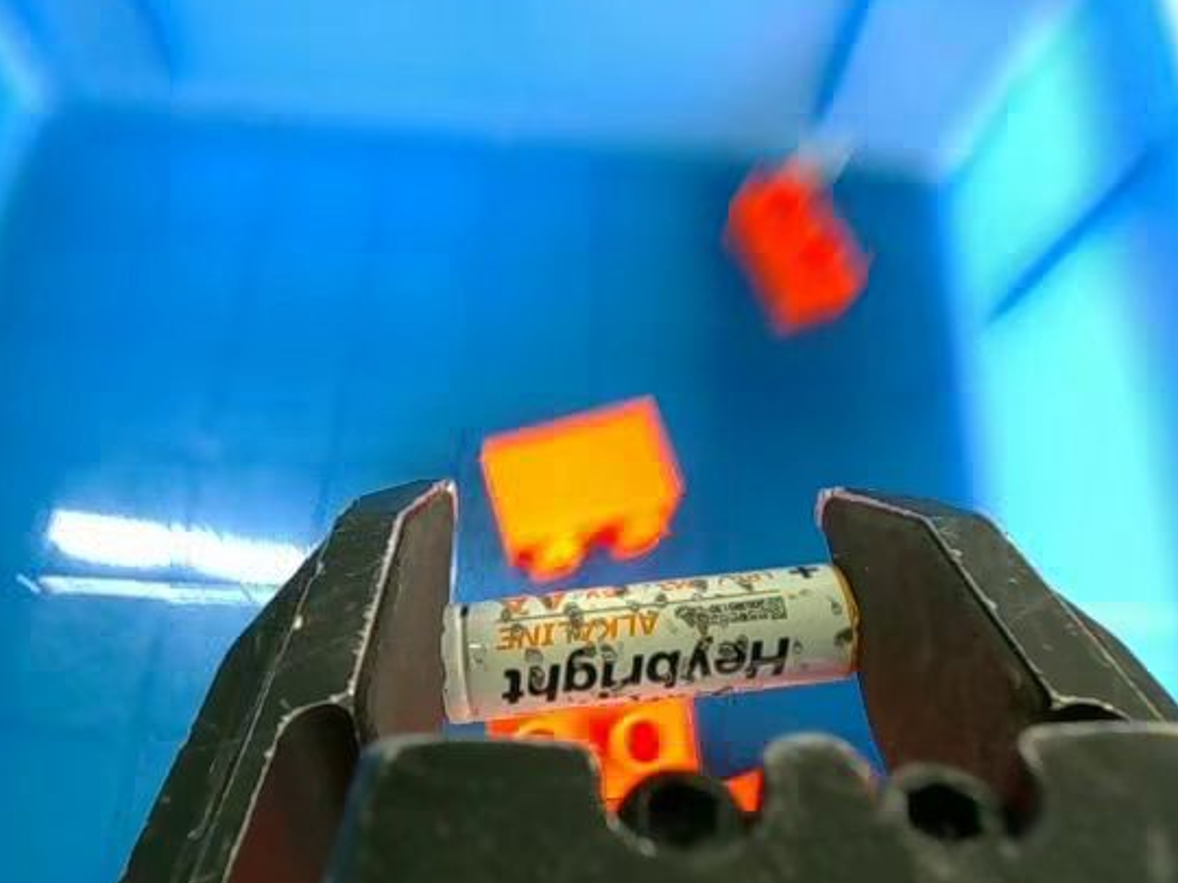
- est. length of the battery: 4.5 cm.
- the battery depth estimate: 9.3 cm.
- the battery_width: 1.3 cm.
